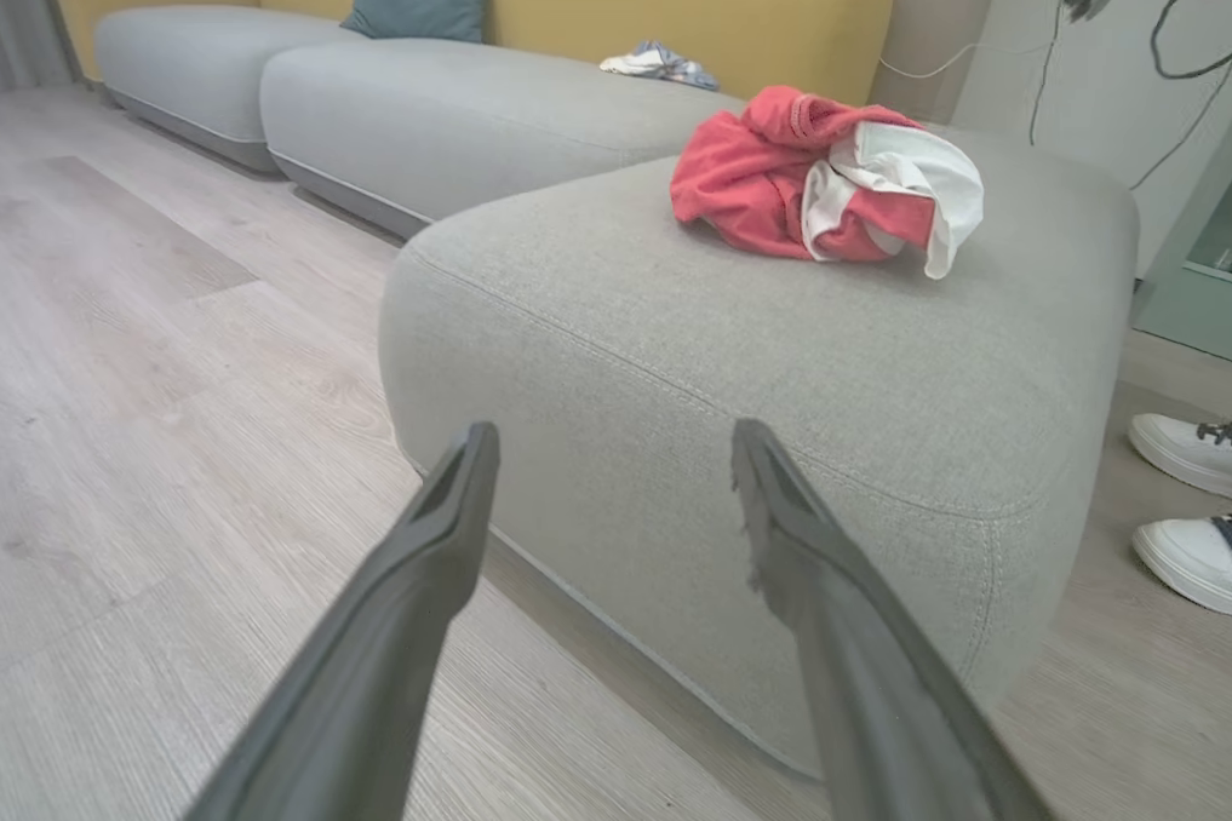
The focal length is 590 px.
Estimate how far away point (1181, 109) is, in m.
1.174
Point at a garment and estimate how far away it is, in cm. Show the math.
Location: (821, 181)
Edge pixels: (684, 151), (981, 214)
Apparent size = sqrt((981 - 684)^2 + (214 - 151)^2) = 304 px
True size: about 22.8 cm
Distance = focal length * true size / apparent size = 590 * 22.8 / 304 = 44.2 cm
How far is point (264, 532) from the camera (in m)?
0.658
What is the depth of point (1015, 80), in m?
1.365
